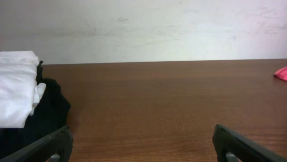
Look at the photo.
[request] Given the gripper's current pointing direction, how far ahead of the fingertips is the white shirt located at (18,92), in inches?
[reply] 6.2 inches
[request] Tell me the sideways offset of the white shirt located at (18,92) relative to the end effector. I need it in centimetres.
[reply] left: 23.1 centimetres
